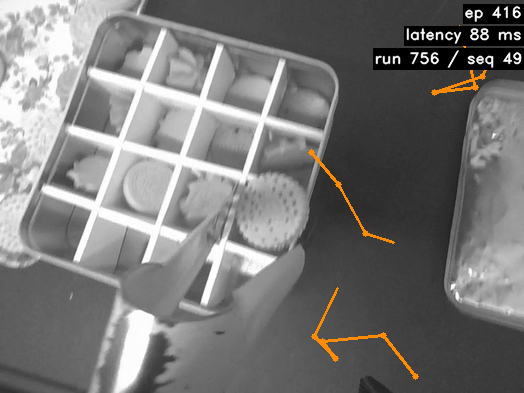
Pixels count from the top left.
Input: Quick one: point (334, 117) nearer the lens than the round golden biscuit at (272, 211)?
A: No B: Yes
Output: A
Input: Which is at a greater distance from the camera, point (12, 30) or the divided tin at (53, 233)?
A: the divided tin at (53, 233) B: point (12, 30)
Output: B
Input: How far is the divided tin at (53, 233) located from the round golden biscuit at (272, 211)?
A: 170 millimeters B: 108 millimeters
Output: A
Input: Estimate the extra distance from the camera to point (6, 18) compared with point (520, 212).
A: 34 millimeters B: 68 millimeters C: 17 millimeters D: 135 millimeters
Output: B
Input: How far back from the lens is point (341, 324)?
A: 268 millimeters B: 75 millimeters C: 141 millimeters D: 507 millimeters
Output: A
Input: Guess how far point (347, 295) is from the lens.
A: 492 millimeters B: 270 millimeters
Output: B
